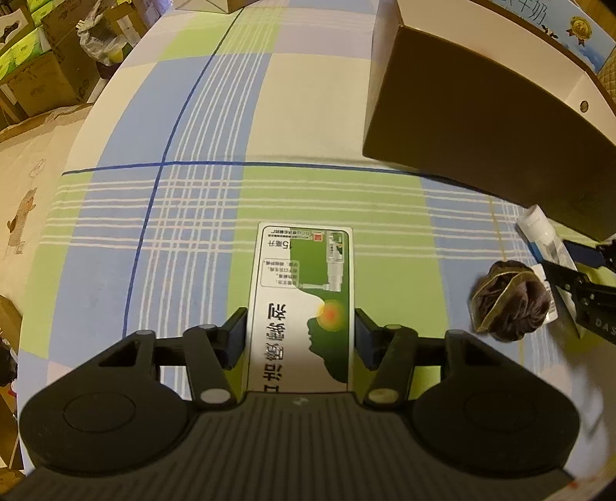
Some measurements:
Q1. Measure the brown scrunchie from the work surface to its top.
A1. roughly 49 mm

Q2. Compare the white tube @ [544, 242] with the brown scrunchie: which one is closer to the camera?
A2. the brown scrunchie

